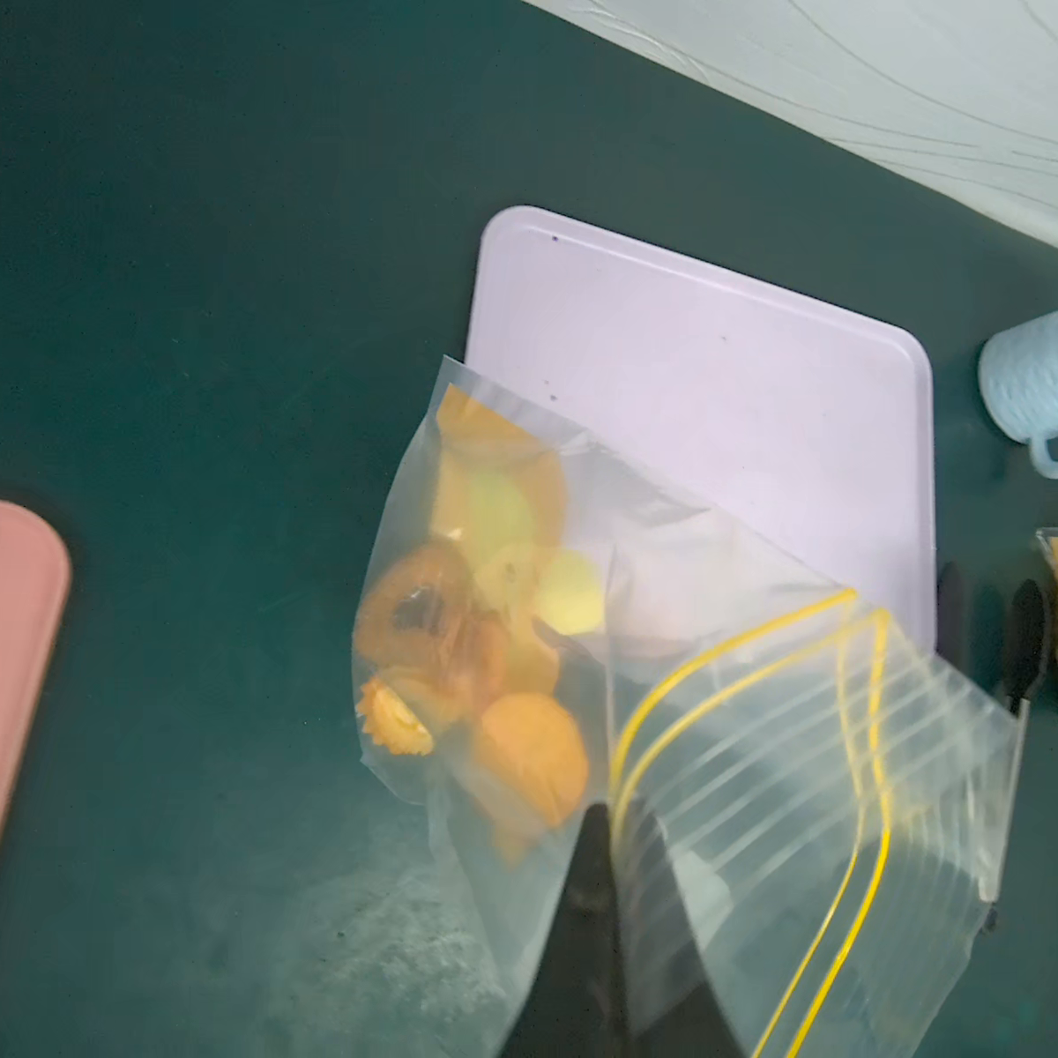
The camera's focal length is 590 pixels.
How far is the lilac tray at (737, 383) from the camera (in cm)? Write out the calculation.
Actual size ≈ 39.8 cm
Edge pixels: (487, 226), (933, 500)
Size in pixels = √((933 − 487)² + (500 − 226)²) = 523 px
Distance = focal length × actual size / size in pixels = 590 × 39.8 / 523 = 44.9 cm
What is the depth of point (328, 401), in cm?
34.7
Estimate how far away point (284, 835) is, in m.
0.307
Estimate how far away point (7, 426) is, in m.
0.294
